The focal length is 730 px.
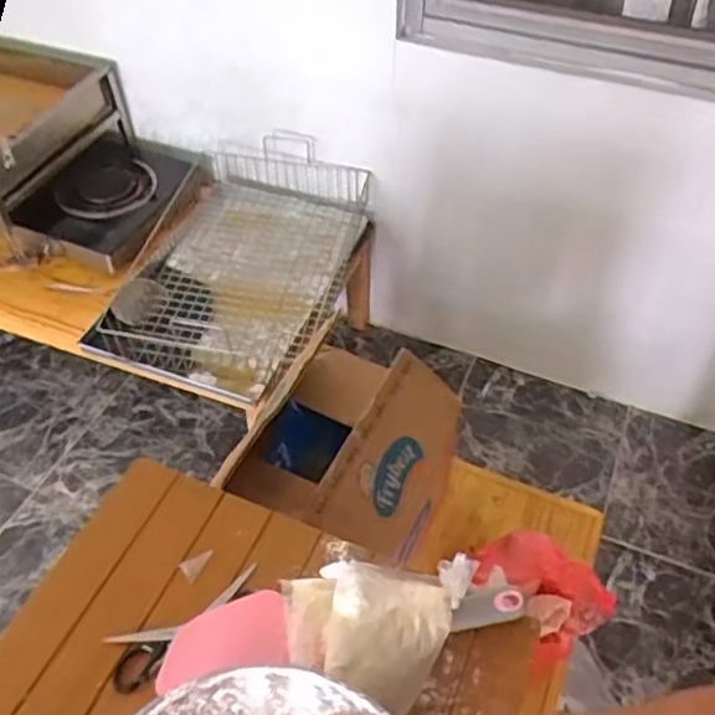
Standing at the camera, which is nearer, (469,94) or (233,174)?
(469,94)

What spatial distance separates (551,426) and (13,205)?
4.166 feet

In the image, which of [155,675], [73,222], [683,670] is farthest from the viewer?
[73,222]

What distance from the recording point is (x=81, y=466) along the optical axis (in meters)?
1.606

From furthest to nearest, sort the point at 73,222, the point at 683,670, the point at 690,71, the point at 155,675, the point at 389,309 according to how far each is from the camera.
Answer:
the point at 389,309 > the point at 73,222 > the point at 683,670 > the point at 690,71 > the point at 155,675

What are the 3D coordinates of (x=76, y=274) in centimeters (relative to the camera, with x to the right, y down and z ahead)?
(-59.2, -17.4, 153.8)

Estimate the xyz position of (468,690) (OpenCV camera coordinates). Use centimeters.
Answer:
(9.4, 28.3, 62.1)

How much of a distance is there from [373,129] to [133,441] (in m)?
0.868

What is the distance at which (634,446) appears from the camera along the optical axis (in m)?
1.665

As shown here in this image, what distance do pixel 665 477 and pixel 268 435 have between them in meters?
1.004

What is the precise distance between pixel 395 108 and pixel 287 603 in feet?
3.736

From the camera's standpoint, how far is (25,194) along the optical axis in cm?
149.2

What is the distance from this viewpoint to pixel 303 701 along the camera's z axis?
21.68 inches

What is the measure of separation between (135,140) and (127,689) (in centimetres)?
138.6

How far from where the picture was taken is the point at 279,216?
1.591 metres

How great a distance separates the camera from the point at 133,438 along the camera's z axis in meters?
1.635

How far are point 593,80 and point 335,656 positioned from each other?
1.085 m

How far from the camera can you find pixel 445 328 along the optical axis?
184.5 cm

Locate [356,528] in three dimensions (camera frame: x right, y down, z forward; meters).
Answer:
(-0.001, 0.217, 0.927)

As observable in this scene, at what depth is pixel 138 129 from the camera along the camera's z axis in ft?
5.607

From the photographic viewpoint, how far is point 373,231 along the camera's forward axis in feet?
5.266

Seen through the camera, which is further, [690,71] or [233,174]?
[233,174]

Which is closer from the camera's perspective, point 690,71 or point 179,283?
point 690,71
